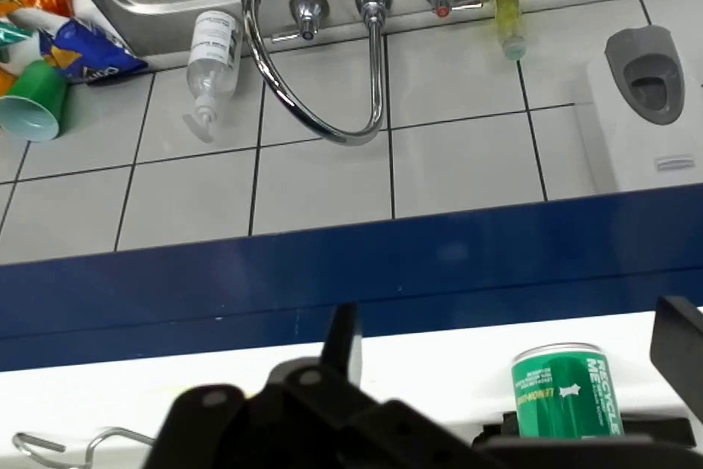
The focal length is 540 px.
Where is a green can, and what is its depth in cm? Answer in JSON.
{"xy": [566, 403], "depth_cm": 29.5}
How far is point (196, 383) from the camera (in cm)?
34.5
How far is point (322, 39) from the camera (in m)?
0.899
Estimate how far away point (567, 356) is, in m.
0.308
